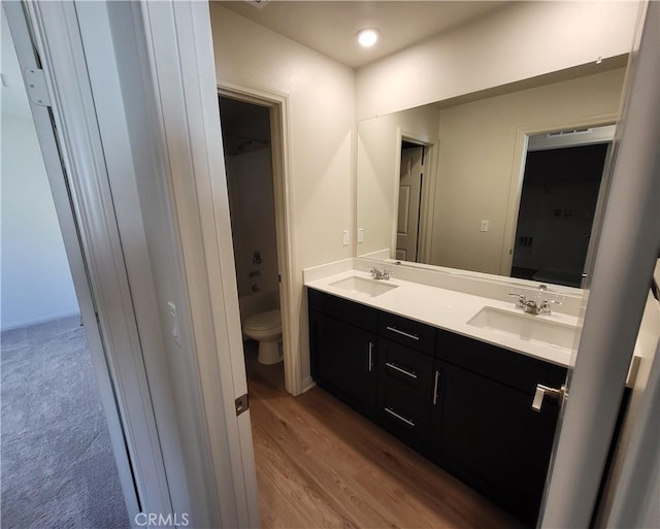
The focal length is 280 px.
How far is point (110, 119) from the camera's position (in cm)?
71

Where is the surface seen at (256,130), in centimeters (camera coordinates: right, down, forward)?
(-78, -142, 297)

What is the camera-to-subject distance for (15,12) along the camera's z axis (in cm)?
67

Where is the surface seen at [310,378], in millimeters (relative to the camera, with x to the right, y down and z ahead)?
(-154, 921, 2254)

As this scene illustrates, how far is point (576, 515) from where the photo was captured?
397 mm

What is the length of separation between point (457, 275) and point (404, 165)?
0.86m

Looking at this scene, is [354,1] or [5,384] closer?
[354,1]

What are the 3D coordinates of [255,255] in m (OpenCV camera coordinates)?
(-0.92, -0.11, 3.45)

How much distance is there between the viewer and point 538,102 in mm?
1431

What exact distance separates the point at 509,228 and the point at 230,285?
63.2 inches

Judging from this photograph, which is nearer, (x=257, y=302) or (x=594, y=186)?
(x=594, y=186)

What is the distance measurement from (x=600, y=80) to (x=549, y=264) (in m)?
0.86

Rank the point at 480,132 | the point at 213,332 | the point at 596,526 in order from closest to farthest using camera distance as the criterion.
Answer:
1. the point at 596,526
2. the point at 213,332
3. the point at 480,132

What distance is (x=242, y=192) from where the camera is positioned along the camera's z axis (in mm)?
3359

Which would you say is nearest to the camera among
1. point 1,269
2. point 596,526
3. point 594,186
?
point 596,526

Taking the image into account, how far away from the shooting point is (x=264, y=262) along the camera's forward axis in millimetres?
3367

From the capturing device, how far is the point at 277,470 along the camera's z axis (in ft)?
5.13

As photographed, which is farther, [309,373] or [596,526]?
[309,373]

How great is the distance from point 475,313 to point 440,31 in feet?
5.27

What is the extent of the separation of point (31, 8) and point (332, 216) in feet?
5.40

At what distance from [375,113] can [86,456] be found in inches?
111

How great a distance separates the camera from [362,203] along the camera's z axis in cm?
225

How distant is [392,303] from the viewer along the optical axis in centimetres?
165
